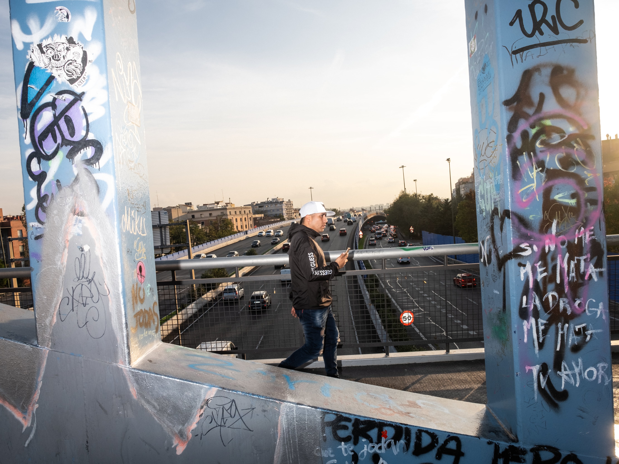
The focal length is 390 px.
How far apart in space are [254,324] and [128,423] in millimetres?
1883

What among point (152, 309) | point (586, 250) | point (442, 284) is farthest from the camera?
point (442, 284)

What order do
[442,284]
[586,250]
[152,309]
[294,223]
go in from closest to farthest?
[586,250] < [152,309] < [294,223] < [442,284]

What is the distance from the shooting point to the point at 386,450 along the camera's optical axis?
2.37 metres

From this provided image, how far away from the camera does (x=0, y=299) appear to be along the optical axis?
5.33m

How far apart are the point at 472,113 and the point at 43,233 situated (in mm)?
3050

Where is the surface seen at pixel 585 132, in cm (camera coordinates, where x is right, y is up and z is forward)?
(168, 61, 239)

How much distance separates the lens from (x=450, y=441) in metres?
2.35

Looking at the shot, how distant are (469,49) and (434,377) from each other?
3.03 m

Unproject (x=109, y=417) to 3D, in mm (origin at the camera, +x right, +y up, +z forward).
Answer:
(-1250, -1160, 2449)

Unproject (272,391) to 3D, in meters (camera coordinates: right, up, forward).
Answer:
(-0.23, -1.01, 2.48)

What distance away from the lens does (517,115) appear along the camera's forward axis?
7.76 feet

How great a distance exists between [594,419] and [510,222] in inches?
52.0

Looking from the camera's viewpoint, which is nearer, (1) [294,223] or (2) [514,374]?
(2) [514,374]

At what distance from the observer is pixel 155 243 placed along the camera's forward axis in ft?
40.7

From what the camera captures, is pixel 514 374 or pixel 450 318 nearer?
pixel 514 374

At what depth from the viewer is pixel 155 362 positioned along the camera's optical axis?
2.57 metres

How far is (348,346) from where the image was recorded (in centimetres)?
435

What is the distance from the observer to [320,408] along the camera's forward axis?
7.79ft

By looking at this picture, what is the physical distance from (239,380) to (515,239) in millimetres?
1944

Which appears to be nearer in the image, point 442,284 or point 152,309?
point 152,309

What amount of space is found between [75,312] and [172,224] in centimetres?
1304

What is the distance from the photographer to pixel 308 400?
2.44 m
